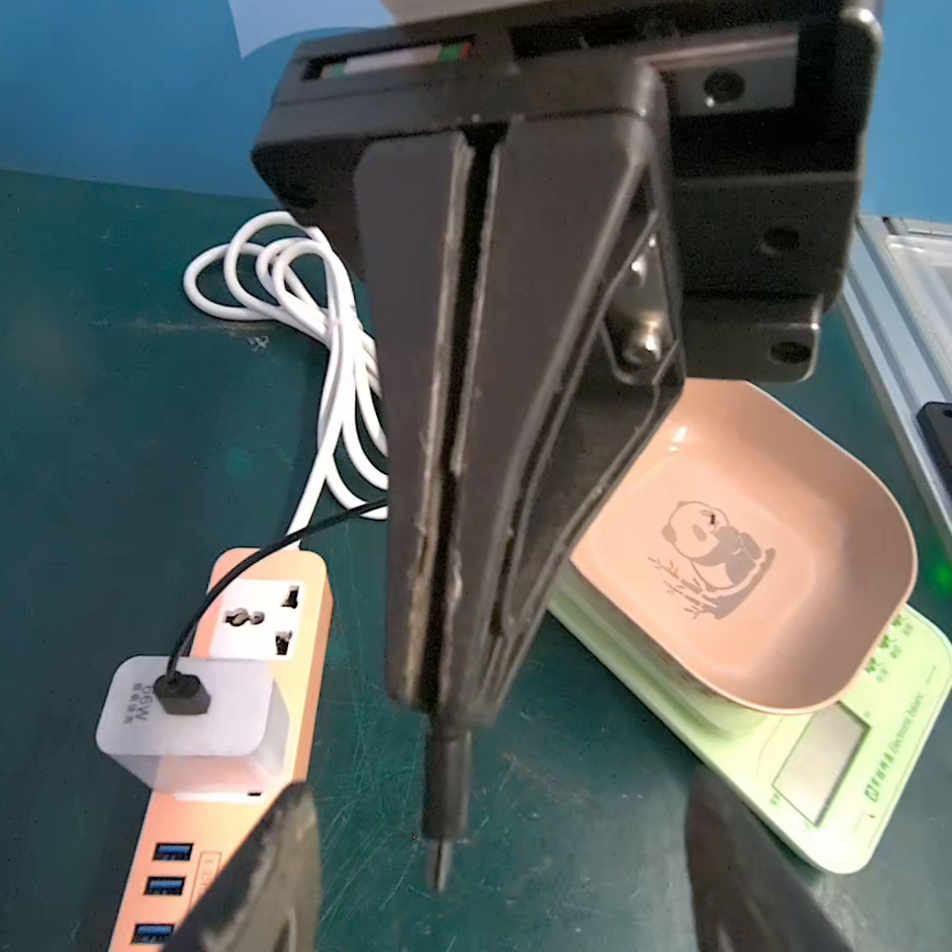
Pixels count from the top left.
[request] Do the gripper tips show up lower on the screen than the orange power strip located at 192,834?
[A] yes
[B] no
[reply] [B]
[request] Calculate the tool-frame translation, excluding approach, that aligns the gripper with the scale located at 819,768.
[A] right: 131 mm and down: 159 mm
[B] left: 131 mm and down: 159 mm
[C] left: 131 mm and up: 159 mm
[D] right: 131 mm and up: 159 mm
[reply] [A]
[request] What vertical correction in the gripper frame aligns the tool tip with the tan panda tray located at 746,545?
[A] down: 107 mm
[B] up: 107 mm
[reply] [A]
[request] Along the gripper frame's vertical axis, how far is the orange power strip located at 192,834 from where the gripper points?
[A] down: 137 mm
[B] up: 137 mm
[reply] [A]
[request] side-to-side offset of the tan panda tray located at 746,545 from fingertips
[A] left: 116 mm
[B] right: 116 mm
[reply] [B]
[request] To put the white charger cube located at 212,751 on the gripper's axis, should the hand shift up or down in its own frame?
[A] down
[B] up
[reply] [A]
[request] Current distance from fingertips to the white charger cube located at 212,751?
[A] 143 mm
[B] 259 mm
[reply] [A]
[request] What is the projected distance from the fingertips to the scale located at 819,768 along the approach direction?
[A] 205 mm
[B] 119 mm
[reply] [B]
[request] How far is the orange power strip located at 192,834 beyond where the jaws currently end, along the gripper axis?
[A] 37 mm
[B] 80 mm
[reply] [B]
